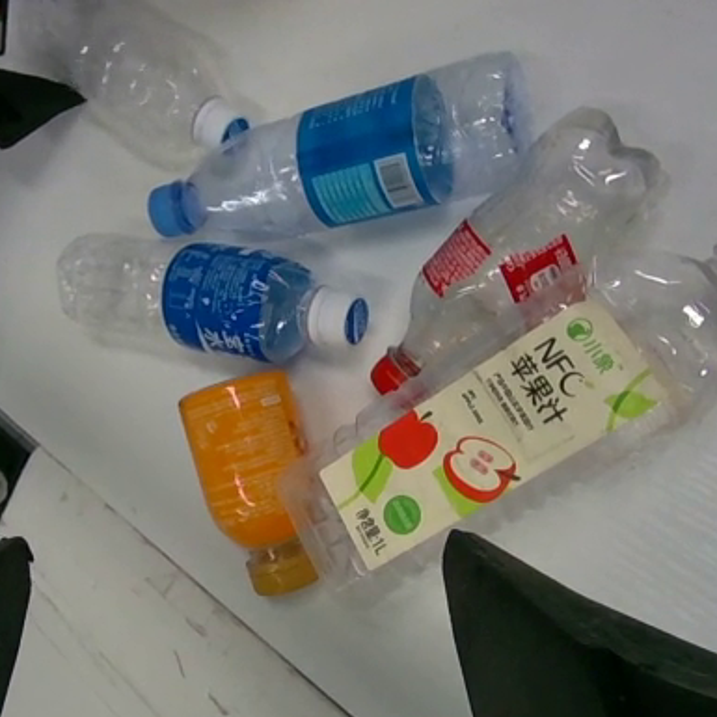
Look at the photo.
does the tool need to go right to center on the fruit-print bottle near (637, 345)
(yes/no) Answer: Yes
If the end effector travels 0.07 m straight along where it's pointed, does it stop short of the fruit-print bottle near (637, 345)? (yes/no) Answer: Yes
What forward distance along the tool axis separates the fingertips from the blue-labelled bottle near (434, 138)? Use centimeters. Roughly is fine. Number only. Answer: 26
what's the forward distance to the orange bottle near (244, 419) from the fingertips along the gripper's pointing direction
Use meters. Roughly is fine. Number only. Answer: 0.18
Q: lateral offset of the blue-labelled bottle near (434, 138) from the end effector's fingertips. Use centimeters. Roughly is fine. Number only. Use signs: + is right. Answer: 9
